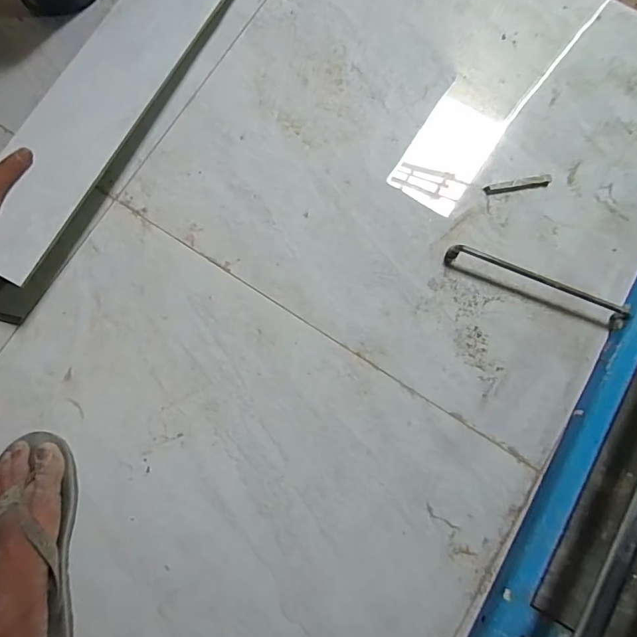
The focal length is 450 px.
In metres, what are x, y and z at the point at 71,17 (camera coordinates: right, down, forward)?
(-0.347, -0.423, 0.592)

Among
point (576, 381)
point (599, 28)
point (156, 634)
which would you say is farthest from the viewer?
point (599, 28)

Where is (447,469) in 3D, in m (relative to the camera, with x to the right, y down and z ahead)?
(0.143, 0.167, 0.529)

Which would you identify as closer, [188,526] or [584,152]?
[188,526]

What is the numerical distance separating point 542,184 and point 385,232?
210 mm

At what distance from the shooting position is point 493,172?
1.894 ft

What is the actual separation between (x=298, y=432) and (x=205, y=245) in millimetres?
251

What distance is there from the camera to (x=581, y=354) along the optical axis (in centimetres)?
56.0

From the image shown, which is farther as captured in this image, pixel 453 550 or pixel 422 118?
pixel 422 118

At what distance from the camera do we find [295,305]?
547mm

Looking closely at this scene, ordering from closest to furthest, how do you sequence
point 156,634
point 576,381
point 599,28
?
point 156,634
point 576,381
point 599,28

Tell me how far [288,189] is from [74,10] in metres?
0.400

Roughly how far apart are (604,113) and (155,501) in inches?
29.16

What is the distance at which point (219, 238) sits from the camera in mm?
554

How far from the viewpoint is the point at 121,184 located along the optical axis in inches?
21.93

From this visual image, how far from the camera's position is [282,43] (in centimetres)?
59.3

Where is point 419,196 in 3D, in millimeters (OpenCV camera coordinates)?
(126, -155, 573)

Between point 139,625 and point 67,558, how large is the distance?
10.6 cm

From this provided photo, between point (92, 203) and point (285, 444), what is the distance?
0.381 metres

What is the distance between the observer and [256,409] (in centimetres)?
53.1

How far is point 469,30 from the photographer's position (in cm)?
61.3

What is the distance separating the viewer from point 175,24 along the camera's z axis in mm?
533
